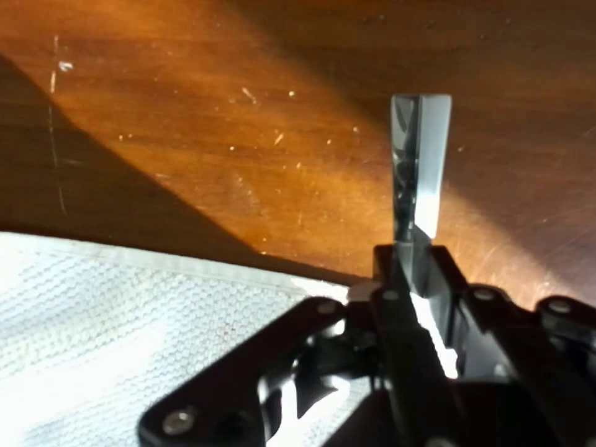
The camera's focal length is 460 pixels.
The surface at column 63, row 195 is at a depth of 21 cm.
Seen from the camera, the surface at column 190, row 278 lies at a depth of 22 cm.
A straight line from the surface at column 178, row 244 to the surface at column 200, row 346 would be 6 cm long.
